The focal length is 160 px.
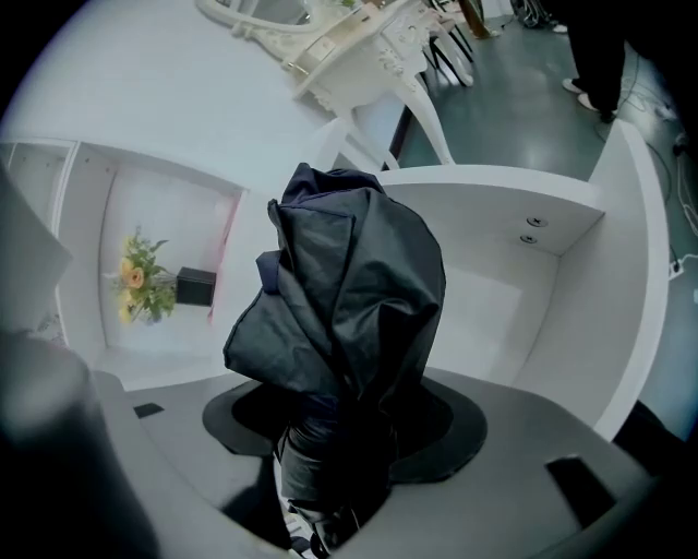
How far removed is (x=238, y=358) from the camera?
66 millimetres

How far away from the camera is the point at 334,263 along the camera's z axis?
7.6 cm

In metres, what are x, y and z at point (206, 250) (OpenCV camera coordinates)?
(-0.490, -0.099, 0.455)

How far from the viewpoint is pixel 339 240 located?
7.6 centimetres

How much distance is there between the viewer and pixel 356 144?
2.236 feet

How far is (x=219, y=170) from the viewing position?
10.91 inches

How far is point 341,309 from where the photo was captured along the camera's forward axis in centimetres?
7.5

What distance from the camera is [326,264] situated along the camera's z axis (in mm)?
77

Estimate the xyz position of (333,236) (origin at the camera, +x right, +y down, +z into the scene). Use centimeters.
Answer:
(-0.8, -2.0, 7.6)

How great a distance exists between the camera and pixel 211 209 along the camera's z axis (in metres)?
0.425

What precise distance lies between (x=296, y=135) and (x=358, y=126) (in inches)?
11.25

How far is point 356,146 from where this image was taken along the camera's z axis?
2.268 ft

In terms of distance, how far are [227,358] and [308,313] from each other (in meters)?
0.048

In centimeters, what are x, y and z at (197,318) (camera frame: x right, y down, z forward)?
(-53.5, 13.8, 45.0)
